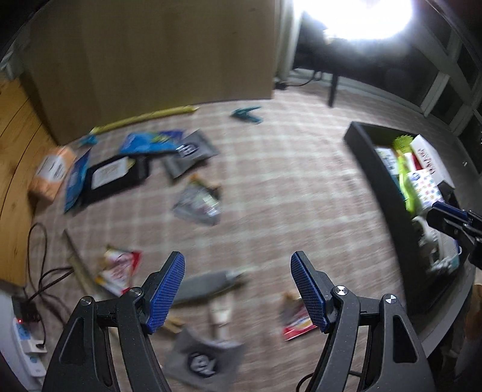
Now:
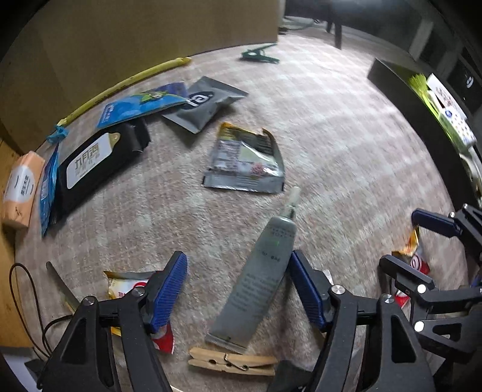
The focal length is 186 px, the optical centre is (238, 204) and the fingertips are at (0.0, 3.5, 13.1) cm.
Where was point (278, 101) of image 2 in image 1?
[242, 160]
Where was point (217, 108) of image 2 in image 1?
[195, 161]
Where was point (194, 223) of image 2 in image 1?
[162, 230]
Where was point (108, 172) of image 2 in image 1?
[121, 186]
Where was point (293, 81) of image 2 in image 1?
[262, 143]
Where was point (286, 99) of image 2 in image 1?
[248, 159]
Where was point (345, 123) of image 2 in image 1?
[290, 183]
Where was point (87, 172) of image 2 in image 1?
[107, 181]
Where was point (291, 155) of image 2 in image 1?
[229, 203]
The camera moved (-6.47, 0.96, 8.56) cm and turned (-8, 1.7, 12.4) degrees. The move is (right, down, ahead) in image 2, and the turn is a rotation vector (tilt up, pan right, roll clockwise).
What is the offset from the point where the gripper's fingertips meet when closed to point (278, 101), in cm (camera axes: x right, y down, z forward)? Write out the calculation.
Same point in image 1: (242, 160)
Lens distortion: too large to triangulate
Depth by eye ~ 17.3 cm
Right of the camera ~ 4.2 cm
Down from the camera ~ -11.1 cm
From the fingertips = (right, down, depth) - fingertips = (4.2, -11.1, 17.3) - (0.0, 3.5, 13.1) = (4.2, -14.6, 4.2) cm
If I closed now, would that point be between the fingertips? no
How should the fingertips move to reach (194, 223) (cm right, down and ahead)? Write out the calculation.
Same point in image 1: (162, 230)
Lens distortion: too large to triangulate
Depth by eye ~ 13.1 cm
Right of the camera = (x - centre x) * depth / focal length = (194 - 238) * 13.1 / 186 = -3.1 cm
Down from the camera = (y - centre y) * depth / focal length = (223 - 204) * 13.1 / 186 = 1.3 cm
From the fingertips = (right, down, depth) - fingertips = (-3.1, 1.3, 13.1) - (0.0, 3.5, 13.1) = (-3.1, -2.2, 0.0) cm
If I closed now, would that point be between the fingertips? no
